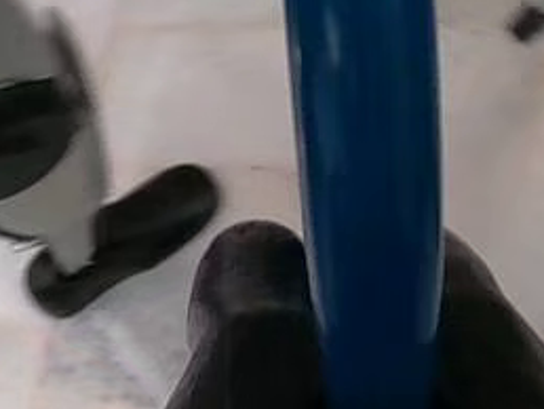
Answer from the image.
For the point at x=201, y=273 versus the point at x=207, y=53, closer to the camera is the point at x=201, y=273.
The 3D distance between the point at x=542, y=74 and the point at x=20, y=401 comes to 547 mm.
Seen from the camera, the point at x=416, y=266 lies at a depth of 60 mm.
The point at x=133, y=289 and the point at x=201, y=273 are 684 mm apart.
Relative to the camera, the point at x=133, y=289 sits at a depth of 760 mm.
